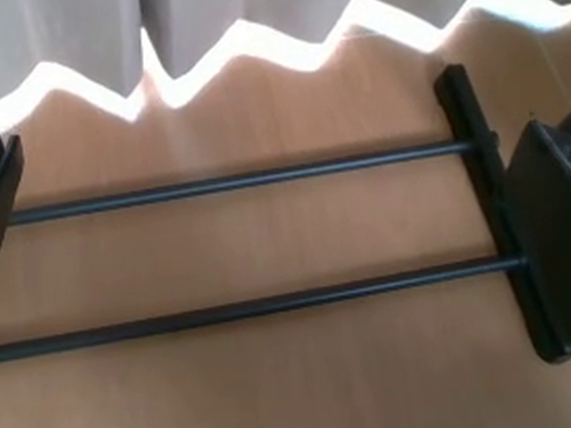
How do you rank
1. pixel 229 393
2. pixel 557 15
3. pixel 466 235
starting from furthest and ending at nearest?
pixel 557 15, pixel 466 235, pixel 229 393

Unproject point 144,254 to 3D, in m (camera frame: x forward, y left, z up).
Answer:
(0.817, 0.172, -0.048)

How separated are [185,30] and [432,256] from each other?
40.9cm

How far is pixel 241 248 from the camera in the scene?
32.90 inches

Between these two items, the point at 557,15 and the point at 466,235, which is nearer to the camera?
the point at 466,235

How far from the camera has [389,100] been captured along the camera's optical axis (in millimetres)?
955

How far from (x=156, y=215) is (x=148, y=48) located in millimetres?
218

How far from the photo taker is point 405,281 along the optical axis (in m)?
0.831

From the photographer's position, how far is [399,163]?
91.1 cm

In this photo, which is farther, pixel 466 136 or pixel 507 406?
pixel 466 136

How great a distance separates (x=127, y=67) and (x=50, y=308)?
1.000 feet

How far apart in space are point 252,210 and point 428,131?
0.881 feet

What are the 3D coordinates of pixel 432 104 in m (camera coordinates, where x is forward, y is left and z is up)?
(0.958, -0.200, 0.152)

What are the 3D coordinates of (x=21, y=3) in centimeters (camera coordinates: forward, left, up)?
(74.0, 30.0, 24.1)

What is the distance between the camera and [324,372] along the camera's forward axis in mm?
789

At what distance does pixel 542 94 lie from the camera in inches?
39.08

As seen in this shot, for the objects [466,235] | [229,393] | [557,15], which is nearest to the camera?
[229,393]

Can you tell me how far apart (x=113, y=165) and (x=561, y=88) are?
636mm

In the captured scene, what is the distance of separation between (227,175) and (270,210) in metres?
0.071

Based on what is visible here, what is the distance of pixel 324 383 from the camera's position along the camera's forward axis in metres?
0.785

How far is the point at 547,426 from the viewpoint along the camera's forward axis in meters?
0.798

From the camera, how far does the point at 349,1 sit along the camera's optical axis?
0.904m

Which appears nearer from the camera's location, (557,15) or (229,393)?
(229,393)
